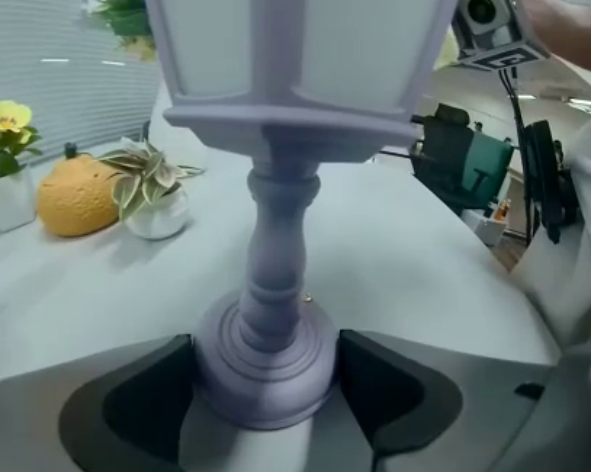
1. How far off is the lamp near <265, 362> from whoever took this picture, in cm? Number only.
7.3
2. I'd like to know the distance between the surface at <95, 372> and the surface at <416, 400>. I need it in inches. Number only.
3.6
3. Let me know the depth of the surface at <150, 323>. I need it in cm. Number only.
10.8
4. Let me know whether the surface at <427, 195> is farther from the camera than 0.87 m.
no
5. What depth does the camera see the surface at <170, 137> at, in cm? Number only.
28.1
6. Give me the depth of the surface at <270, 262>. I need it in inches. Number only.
2.4
